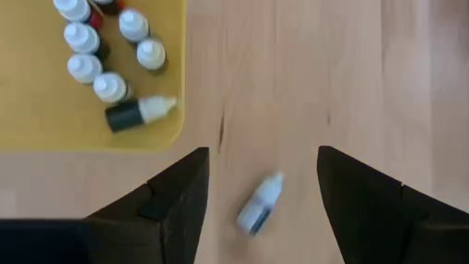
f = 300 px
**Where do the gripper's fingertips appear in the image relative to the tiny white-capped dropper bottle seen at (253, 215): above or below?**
above

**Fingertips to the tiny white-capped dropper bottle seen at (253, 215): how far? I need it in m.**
0.122 metres

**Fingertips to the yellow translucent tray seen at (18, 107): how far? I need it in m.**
0.201 metres

